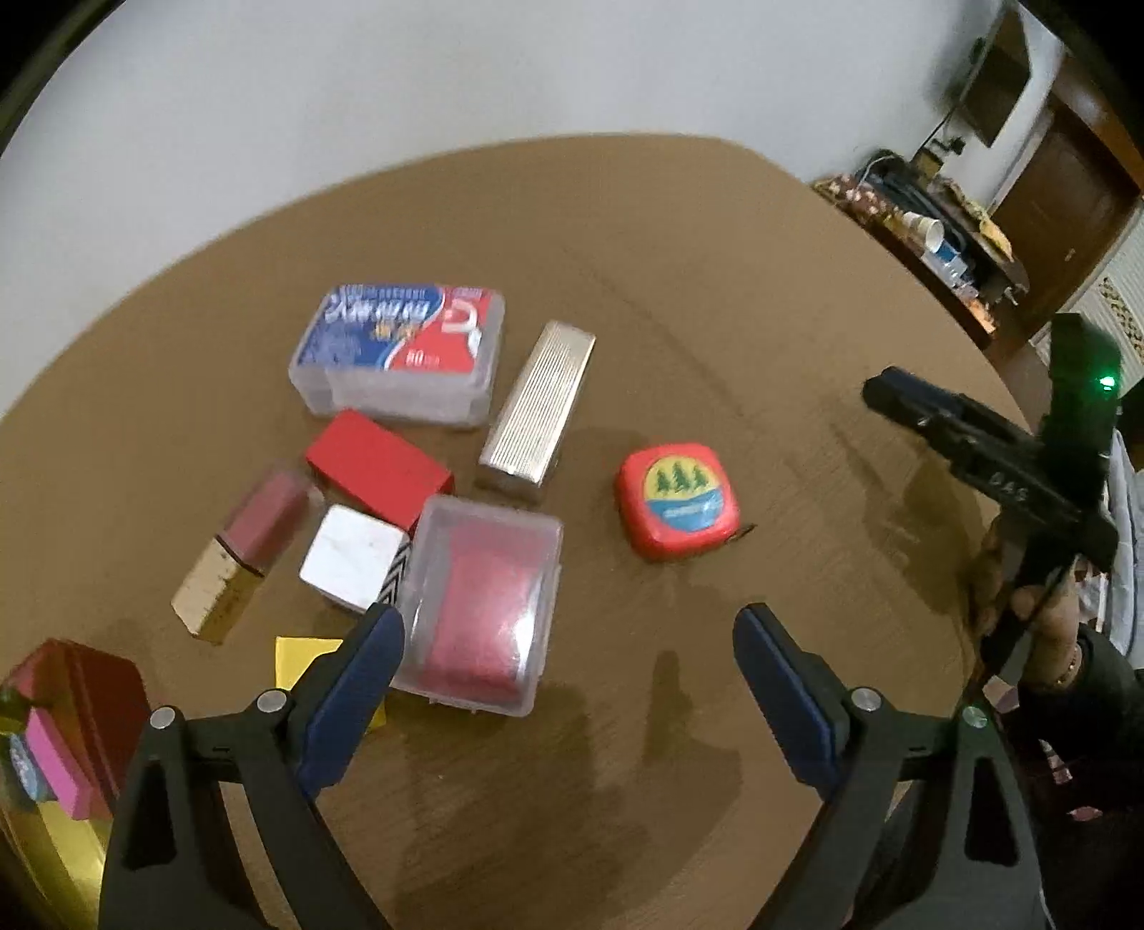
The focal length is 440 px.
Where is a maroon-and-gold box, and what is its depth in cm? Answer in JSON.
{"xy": [239, 551], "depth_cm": 12.6}
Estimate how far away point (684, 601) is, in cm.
15.7
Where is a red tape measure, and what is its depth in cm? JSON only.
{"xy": [677, 499], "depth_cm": 15.7}
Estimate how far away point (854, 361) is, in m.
0.242
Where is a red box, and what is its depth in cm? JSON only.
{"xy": [379, 469], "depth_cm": 14.9}
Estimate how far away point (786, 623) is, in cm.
15.7
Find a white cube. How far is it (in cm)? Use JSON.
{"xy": [350, 559], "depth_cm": 12.4}
